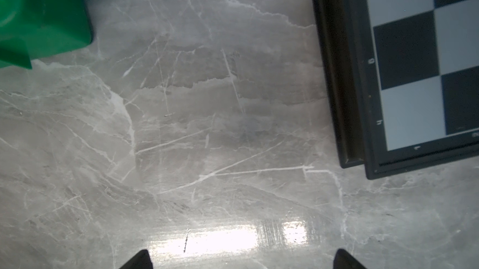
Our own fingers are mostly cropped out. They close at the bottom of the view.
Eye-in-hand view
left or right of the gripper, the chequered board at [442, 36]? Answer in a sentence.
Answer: The chequered board at [442, 36] lies to the gripper's right.
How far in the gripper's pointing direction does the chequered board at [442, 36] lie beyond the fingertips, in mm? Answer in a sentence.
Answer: The along-axis distance from the fingertips to the chequered board at [442, 36] works out to 66 millimeters.
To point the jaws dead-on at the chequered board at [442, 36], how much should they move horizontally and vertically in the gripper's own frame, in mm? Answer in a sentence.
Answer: In the end effector's frame, pointing the fingers straight at the chequered board at [442, 36] calls for a shift of 118 millimeters right and 98 millimeters up.
